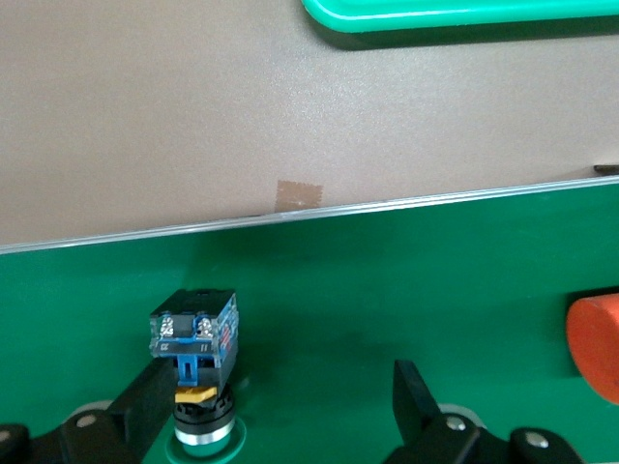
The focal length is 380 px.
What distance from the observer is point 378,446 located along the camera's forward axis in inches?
7.88

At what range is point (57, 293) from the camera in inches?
7.46

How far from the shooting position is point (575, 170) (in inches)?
9.35

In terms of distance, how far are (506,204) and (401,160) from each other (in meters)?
0.08

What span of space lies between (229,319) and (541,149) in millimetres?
215

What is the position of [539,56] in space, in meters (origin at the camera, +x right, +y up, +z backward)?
(0.138, 0.107, -0.224)

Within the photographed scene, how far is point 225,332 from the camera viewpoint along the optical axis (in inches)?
6.72

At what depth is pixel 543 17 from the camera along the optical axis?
0.652 feet

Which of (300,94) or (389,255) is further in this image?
(300,94)

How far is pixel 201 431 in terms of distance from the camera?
0.17 meters

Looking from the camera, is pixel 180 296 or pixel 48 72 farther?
pixel 48 72

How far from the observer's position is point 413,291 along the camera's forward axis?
0.604 feet

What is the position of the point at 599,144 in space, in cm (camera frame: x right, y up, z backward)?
(18.1, 5.6, -23.4)

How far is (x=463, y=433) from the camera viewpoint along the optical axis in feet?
0.33

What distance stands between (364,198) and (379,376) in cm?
11.0

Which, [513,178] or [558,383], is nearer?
[558,383]

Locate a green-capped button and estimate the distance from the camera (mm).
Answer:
(196, 372), 160 mm

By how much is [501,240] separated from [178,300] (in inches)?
6.13
